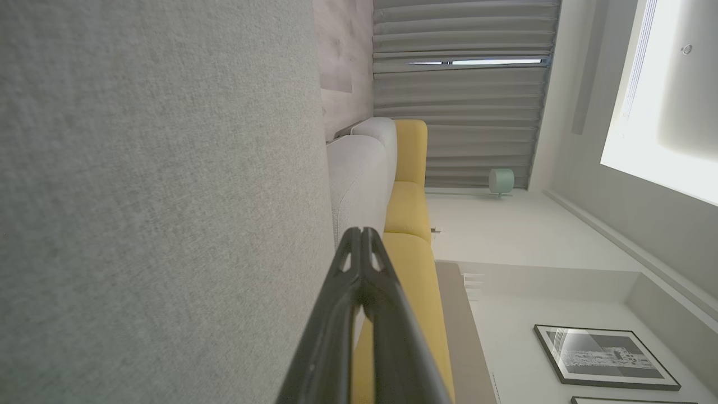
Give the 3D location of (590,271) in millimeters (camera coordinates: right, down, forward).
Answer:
(1638, 410, 1880)

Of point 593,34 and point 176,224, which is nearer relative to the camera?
point 176,224

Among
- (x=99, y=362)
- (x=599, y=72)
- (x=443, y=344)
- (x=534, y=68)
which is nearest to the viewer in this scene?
(x=99, y=362)

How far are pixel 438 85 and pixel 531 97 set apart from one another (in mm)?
1104

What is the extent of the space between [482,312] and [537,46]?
3.03m

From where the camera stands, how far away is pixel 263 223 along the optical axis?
20.0 cm

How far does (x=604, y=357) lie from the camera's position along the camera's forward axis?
147.7 centimetres

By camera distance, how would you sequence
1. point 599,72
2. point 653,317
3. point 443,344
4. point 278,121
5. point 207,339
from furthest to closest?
1. point 599,72
2. point 653,317
3. point 443,344
4. point 278,121
5. point 207,339

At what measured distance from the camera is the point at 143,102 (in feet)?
0.36

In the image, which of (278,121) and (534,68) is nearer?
(278,121)

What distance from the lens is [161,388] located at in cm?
12.3

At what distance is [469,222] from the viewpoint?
266.6 cm

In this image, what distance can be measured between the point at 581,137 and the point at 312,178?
366.7 cm

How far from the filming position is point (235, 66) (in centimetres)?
16.5

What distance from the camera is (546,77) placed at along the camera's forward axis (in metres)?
3.08

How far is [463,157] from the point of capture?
140.61 inches

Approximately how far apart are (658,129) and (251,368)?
3.12 meters

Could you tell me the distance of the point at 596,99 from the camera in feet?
8.74

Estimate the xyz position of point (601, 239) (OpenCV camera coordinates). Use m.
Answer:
(2.076, 0.218, 2.275)

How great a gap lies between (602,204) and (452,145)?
1.70 m

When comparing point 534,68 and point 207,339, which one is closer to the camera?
point 207,339

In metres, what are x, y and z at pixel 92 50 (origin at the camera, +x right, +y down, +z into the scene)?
(-0.093, -0.057, 0.090)

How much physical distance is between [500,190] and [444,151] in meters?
0.87
